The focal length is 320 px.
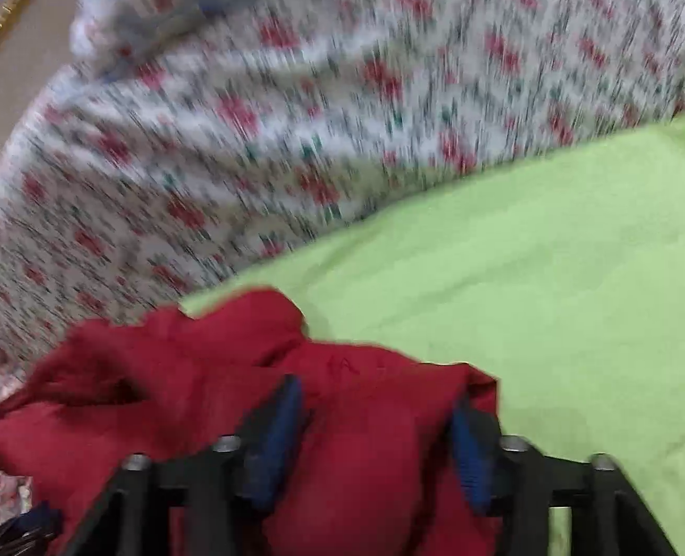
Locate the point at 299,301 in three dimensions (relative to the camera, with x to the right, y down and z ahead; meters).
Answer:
(-0.041, 0.022, 0.305)

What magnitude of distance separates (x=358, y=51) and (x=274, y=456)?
1.106 feet

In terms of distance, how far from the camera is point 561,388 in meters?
0.149

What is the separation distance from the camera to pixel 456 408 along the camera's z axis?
4.04 inches

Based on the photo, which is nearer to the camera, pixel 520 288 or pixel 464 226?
pixel 520 288

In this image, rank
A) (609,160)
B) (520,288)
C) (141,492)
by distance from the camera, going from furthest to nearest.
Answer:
(609,160)
(520,288)
(141,492)

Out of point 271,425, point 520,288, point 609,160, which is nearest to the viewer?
point 271,425

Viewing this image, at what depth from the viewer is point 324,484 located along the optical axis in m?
0.085

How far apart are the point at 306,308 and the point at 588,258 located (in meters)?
0.247

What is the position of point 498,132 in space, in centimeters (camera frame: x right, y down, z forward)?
(16.5, -16.2, 29.5)

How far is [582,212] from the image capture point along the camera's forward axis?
8.88 inches

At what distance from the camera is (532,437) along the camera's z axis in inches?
5.48

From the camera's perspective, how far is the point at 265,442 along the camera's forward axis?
0.082 m

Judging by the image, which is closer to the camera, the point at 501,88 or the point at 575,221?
the point at 575,221

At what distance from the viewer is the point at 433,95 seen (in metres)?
0.288

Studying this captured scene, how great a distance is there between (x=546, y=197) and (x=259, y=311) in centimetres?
27.5

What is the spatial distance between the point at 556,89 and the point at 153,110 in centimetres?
44.4

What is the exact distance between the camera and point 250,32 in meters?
0.257

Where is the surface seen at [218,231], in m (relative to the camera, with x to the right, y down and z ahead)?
(-0.138, -0.052, 0.337)

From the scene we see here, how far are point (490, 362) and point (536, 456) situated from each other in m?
0.124

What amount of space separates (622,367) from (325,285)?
10.03 inches

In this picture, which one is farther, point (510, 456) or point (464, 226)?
point (464, 226)

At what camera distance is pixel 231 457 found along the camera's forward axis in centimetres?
7.4
